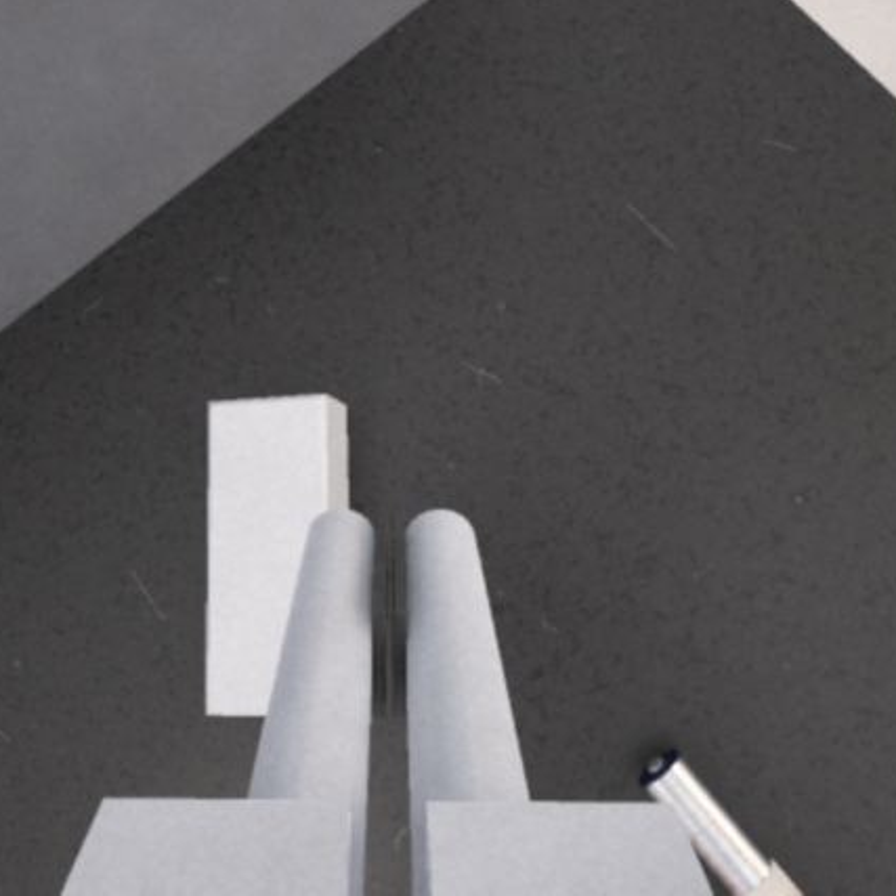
Robot hand: nearer to the battery at column 714, row 829 or to the block at column 263, row 531?
The block.

Robot hand: nearer to the spot at column 129, row 357 or to the spot at column 573, row 435?
The spot at column 573, row 435.

